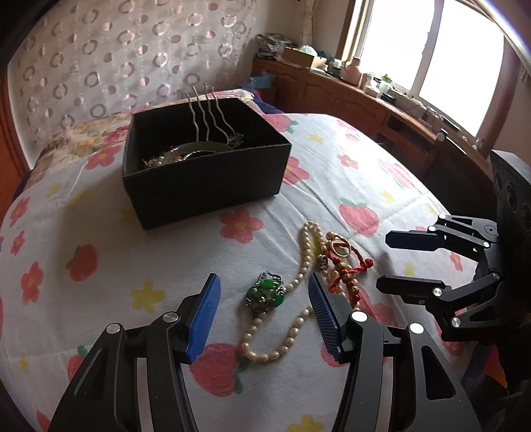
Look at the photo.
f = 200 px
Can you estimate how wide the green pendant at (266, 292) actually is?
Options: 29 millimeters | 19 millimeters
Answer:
29 millimeters
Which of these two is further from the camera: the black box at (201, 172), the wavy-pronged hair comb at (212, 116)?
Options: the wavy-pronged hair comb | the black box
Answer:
the wavy-pronged hair comb
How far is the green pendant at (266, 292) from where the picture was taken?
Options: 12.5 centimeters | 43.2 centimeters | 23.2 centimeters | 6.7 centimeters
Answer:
12.5 centimeters
